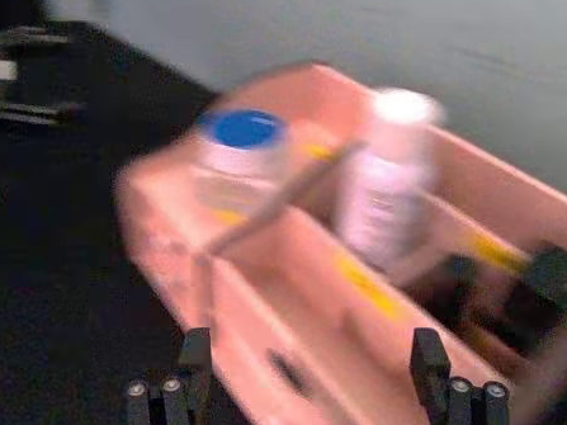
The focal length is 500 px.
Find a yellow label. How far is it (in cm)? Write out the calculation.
Position in the image: (349, 268)
Opposite edges: (337, 256), (397, 316)
Size in the image = √((397 - 337)² + (316 - 256)²) = 85 px
Actual size ≈ 4.8 cm
Distance = focal length · actual size / size in the image = 500 · 4.8 / 85 = 28.2 cm
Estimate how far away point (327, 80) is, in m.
0.422
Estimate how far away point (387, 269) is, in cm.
29.7
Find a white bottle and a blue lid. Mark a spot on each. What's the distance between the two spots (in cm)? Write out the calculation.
White bottle: at (388, 175), depth ≈ 25.9 cm
Blue lid: at (245, 128), depth ≈ 32.6 cm
Offset across the image ≈ 8.6 cm
Depth offset = 32.6 - 25.9 = 6.7 cm
Total distance = √(offset across the image² + depth offset²) = √(8.6² + 6.7²) = 10.9 cm
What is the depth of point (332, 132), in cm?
44.0
